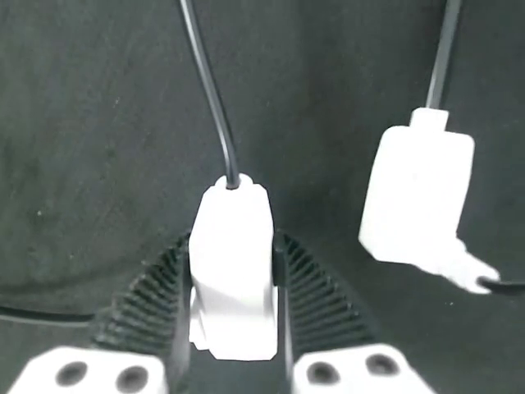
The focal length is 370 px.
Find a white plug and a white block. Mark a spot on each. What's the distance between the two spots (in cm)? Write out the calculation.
White plug: pixel (233, 284), depth ≈ 11.0 cm
White block: pixel (418, 201), depth ≈ 12.2 cm
Difference in the image plane ≈ 6.5 cm
Depth difference = 12.2 - 11.0 = 1.2 cm
Distance = √(difference in the image plane² + depth difference²) = √(6.5² + 1.2²) = 6.6 cm
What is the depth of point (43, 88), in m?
0.138
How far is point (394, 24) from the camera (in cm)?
13.3
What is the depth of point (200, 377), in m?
0.170
